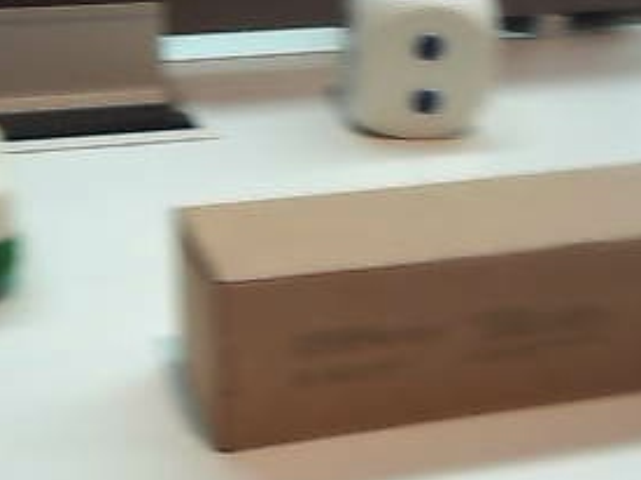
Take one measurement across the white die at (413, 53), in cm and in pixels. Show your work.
True span ~ 8.7 cm
Edge pixels: (346, 52), (495, 56)
Apparent span = sqrt((495 - 346)**2 + (56 - 52)**2) = 149 px
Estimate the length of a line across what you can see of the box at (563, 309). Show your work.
True span ~ 8.9 cm
Edge pixels: (550, 172), (572, 397)
Apparent span = sqrt((572 - 550)**2 + (397 - 172)**2) = 226 px
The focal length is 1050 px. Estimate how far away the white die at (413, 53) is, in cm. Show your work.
Distance = focal length * true span / apparent span = 1050 * 8.7 / 149 = 61.3 cm
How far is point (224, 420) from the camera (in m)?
0.364
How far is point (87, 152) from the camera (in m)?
0.614
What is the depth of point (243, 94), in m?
0.711
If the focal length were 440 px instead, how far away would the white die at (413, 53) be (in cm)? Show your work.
Distance = focal length * true span / apparent span = 440 * 8.7 / 149 = 25.7 cm
